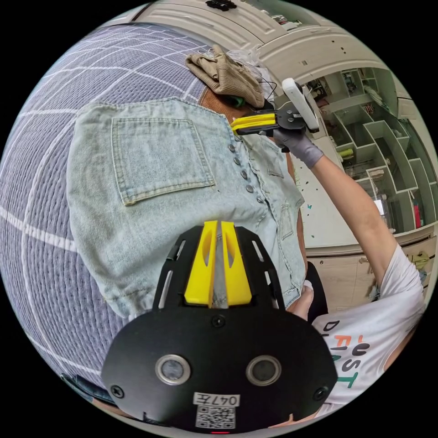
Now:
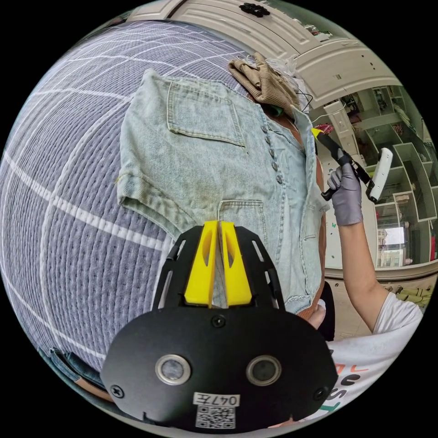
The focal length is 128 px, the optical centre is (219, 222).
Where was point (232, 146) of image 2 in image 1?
[201, 190]
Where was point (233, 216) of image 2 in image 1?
hidden
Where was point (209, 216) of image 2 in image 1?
hidden
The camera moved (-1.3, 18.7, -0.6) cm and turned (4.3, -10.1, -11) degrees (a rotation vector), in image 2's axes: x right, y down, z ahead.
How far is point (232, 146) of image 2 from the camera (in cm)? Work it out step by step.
Match in image 1: (201, 190)
Lens distortion: too large to triangulate
Estimated depth: about 39.4 cm
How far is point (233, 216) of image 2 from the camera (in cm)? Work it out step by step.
Match in image 1: hidden, so can't triangulate
Estimated depth: about 37.5 cm
